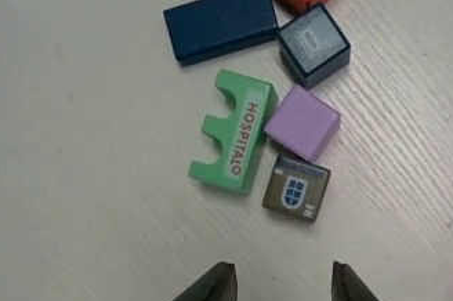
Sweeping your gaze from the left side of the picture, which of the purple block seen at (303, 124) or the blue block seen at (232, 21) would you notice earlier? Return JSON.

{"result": "the blue block"}

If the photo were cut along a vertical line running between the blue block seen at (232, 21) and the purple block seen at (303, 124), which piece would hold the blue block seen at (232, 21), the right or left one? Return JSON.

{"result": "left"}

